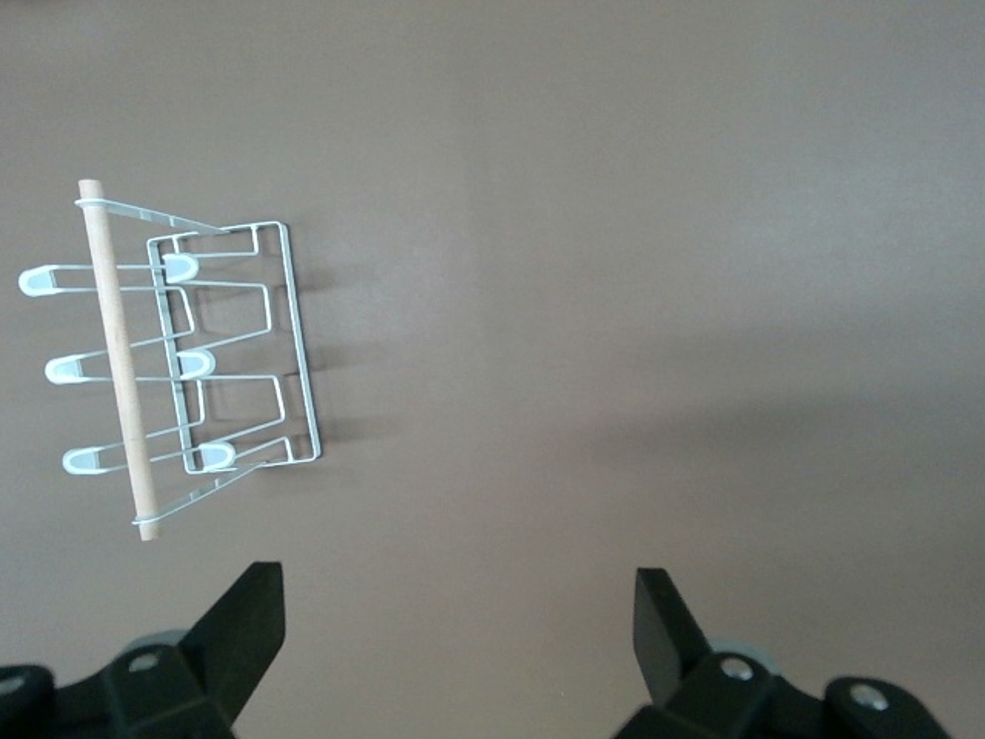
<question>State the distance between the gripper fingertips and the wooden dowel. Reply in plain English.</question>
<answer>From the end effector fingertips to the wooden dowel it is 39.2 centimetres.</answer>
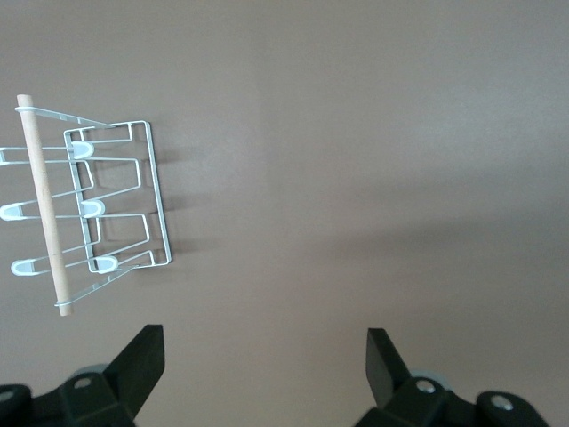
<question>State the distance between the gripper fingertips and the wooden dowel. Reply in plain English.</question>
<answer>From the end effector fingertips to the wooden dowel it is 38.5 centimetres.</answer>
